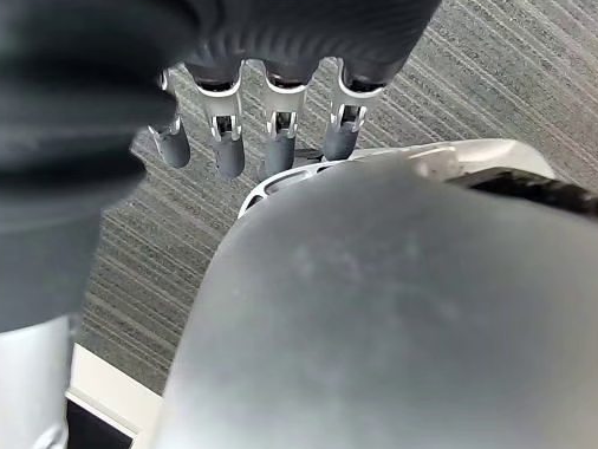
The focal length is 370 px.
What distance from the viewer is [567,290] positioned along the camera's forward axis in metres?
0.097

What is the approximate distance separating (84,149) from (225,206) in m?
0.612

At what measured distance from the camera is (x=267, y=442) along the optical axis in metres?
0.077

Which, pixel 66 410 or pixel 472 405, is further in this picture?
pixel 66 410

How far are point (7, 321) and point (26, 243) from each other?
2.8 cm

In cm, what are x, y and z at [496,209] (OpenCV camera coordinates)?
(5.6, -0.4, 11.6)

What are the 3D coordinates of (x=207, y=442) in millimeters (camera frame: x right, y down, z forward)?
(-20, 48, 80)

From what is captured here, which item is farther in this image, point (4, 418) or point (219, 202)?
point (219, 202)

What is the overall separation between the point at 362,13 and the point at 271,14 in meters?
0.017

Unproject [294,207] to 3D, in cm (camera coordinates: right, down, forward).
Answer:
(-0.2, -0.6, 13.1)

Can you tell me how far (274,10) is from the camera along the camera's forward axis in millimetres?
62

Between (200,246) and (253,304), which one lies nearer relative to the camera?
(253,304)

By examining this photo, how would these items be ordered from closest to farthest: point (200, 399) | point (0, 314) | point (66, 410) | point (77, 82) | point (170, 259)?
1. point (77, 82)
2. point (0, 314)
3. point (200, 399)
4. point (66, 410)
5. point (170, 259)

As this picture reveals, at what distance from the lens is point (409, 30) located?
82mm

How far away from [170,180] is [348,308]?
59.3 cm

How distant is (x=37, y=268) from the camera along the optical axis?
0.186 ft

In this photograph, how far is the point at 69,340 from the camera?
8.6cm

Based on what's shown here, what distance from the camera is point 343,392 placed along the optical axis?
0.081 meters

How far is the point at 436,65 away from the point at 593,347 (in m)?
0.612

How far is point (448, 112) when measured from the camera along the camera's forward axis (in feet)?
2.077

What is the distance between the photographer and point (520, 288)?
0.319 ft

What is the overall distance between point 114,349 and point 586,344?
2.564ft

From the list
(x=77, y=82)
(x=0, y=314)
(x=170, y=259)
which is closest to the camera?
(x=77, y=82)
